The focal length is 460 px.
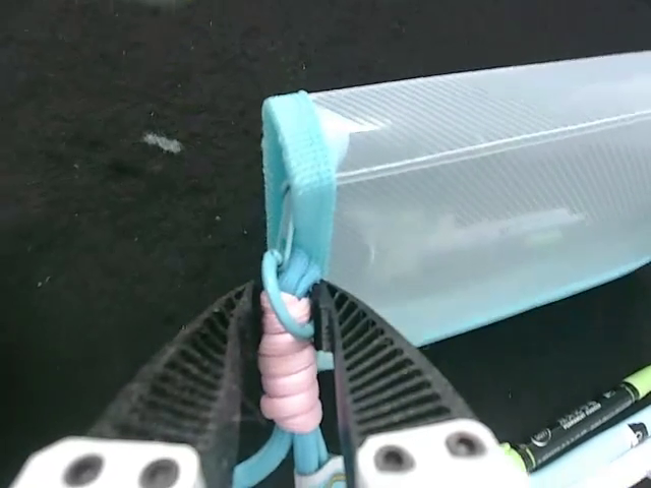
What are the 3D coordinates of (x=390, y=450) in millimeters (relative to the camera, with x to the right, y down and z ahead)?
(12, 36, 77)

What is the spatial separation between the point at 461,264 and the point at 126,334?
0.132 meters

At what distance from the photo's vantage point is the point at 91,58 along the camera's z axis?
0.213 metres

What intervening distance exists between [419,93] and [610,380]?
0.176 m

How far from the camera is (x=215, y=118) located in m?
0.217

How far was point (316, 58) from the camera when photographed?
0.240 m

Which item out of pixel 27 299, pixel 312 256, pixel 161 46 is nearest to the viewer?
pixel 312 256

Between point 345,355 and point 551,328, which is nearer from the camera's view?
point 345,355

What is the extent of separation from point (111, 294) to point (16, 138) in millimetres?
78

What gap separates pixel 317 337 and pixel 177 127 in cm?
13.4

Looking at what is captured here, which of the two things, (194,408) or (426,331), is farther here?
(426,331)

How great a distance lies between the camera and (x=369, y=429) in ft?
0.277

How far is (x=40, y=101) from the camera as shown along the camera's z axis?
0.662 feet

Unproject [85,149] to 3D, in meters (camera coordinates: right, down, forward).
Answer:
(-0.100, -0.038, 0.200)

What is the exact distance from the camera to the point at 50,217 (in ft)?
0.619

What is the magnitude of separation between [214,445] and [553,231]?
0.147 meters

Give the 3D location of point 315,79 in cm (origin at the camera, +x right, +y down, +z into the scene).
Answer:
(-0.2, -8.0, 23.6)

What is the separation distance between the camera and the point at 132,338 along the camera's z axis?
0.183 m

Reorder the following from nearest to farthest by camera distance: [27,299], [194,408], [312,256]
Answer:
1. [194,408]
2. [312,256]
3. [27,299]

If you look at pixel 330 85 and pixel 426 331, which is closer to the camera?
pixel 426 331

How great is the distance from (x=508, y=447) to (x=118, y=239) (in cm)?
18.7

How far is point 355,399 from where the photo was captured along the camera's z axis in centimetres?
9.0

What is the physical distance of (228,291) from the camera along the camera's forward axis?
0.196 meters
